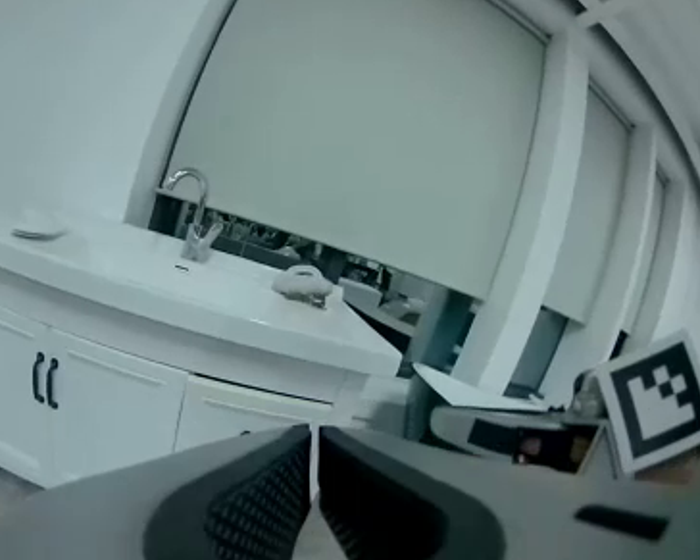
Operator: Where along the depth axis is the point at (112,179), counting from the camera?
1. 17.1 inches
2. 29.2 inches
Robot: 2. 29.2 inches
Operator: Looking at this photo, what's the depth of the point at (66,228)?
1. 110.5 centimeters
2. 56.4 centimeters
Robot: 2. 56.4 centimeters
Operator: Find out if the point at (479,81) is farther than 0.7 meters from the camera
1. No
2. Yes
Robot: 2. Yes
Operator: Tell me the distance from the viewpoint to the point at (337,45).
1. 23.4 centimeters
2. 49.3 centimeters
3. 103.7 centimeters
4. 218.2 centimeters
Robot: 3. 103.7 centimeters
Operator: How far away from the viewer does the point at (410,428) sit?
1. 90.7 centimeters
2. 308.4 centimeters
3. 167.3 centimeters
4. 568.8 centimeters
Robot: 1. 90.7 centimeters
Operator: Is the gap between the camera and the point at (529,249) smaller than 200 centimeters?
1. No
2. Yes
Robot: 2. Yes
